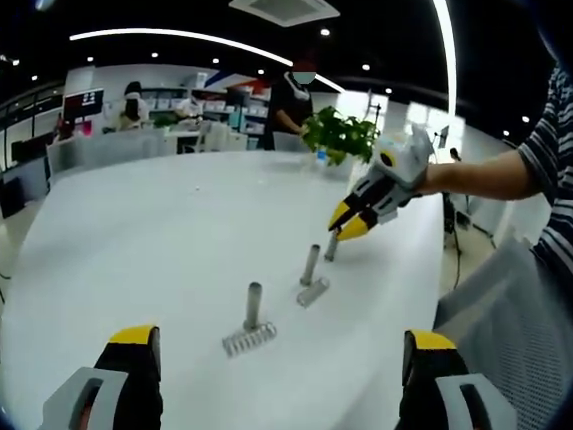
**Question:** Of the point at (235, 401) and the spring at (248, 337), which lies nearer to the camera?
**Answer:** The closer one is the point at (235, 401).

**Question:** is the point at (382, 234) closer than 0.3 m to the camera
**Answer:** nope

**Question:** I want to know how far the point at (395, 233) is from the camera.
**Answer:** Approximately 47.2 cm.

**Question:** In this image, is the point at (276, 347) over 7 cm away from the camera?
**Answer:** yep

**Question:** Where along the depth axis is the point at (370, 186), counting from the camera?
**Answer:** Estimated at 30.6 cm.

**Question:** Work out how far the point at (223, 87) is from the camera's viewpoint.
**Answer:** About 421.1 cm from the camera.

